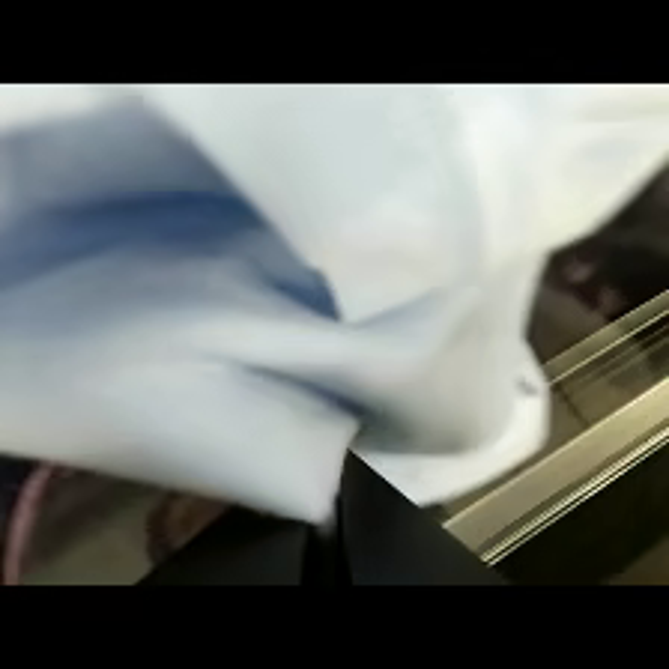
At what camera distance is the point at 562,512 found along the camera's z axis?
1.155ft

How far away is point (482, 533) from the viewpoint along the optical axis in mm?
331

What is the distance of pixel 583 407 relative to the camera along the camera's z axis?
32.0cm

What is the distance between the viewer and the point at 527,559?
0.353 metres

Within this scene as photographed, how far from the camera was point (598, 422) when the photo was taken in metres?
0.333
